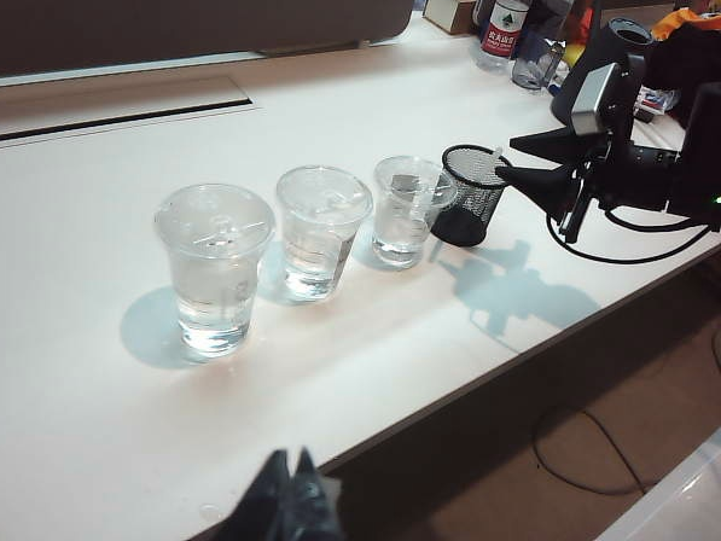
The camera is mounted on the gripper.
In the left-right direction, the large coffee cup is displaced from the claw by 9.4 cm to the left.
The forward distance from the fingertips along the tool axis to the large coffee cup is 30.1 cm.
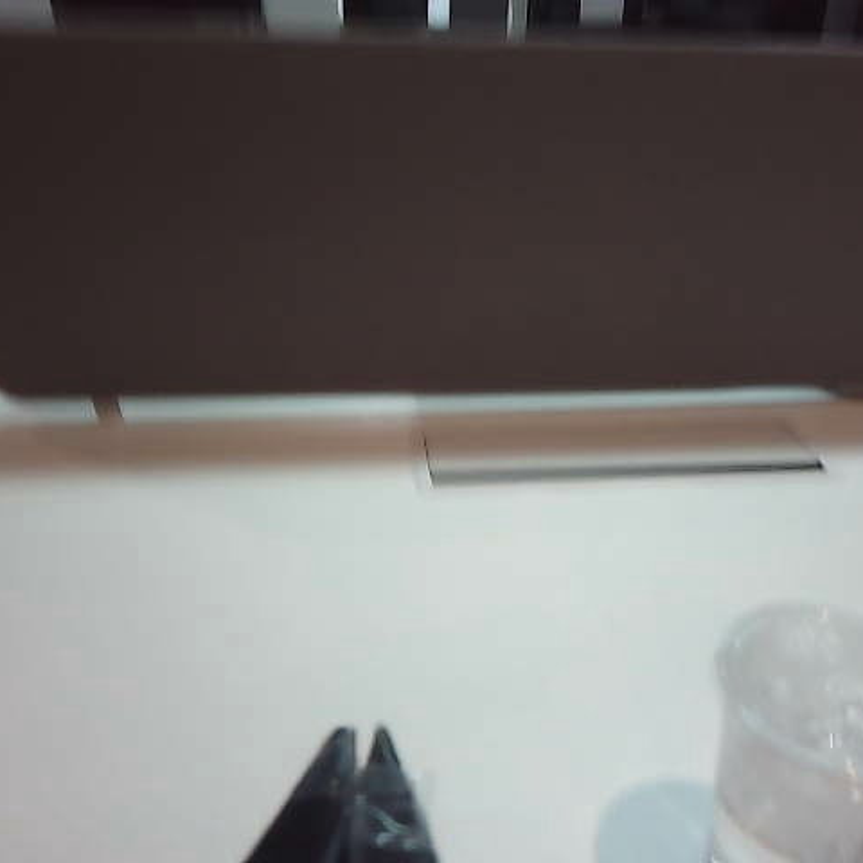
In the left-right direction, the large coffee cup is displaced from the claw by 15.9 cm to the right.
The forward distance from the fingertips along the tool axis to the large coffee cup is 16.2 cm.
